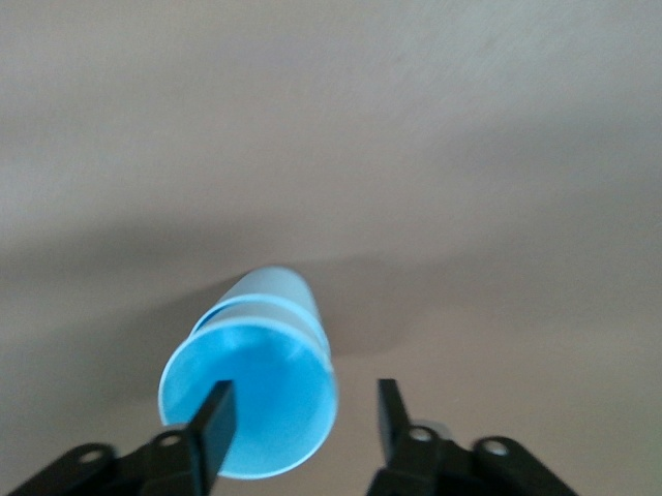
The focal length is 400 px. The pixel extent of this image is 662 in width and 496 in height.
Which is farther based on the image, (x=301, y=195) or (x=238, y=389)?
(x=301, y=195)

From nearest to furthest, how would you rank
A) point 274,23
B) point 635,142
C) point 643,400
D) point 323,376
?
point 323,376, point 274,23, point 635,142, point 643,400

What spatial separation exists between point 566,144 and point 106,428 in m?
0.40

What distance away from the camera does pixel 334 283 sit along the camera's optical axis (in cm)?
28.9

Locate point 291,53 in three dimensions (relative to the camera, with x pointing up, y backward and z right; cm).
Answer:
(12.3, -24.8, -2.6)

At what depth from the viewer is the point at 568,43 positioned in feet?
0.82

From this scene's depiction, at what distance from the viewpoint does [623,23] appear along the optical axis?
0.25m

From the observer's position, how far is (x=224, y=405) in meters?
0.14

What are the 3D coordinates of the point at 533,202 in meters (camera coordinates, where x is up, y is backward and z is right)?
(0.033, -0.277, 0.139)

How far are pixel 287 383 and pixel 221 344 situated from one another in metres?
0.04

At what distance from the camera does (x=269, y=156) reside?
263mm

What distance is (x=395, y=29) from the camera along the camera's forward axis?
0.810ft

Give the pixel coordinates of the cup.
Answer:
(260,362)

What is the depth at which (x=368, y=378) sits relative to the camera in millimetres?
311

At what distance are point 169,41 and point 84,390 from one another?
25.6 cm

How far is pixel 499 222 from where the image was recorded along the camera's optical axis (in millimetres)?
280

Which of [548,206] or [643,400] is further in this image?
[643,400]

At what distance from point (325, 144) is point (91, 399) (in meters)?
0.26
